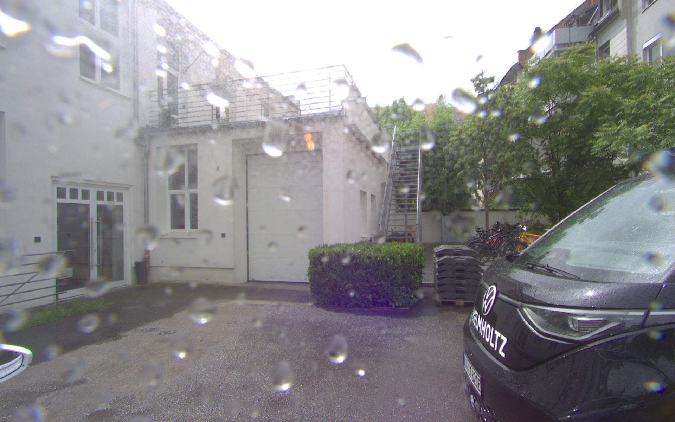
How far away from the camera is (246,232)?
31.1ft

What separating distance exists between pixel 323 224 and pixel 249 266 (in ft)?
7.87

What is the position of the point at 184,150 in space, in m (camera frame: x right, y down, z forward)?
(-4.45, -1.86, 10.00)

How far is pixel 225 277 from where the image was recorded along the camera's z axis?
8.99 metres

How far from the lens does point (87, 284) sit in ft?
29.9

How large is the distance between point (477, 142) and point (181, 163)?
10123mm

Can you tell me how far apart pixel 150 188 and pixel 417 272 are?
7657 mm

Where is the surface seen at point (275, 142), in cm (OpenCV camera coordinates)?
(-169, -192, 925)

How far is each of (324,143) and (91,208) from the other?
577 centimetres

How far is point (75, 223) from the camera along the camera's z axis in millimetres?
10447

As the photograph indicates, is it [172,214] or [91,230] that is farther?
[172,214]

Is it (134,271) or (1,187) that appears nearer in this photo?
(1,187)

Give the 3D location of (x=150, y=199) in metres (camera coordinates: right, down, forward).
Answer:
(-5.19, -0.48, 9.57)

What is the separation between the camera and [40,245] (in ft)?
23.1

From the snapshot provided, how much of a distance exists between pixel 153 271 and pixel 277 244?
3574mm

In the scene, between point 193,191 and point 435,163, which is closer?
point 193,191

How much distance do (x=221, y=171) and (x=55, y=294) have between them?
437 cm

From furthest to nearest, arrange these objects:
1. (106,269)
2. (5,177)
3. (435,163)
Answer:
(435,163), (106,269), (5,177)

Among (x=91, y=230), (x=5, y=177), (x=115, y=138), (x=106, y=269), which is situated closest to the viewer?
(x=5, y=177)

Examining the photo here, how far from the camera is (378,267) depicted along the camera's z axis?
5.86m

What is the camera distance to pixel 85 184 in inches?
320

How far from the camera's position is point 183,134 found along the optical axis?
367 inches

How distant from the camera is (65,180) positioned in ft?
25.0
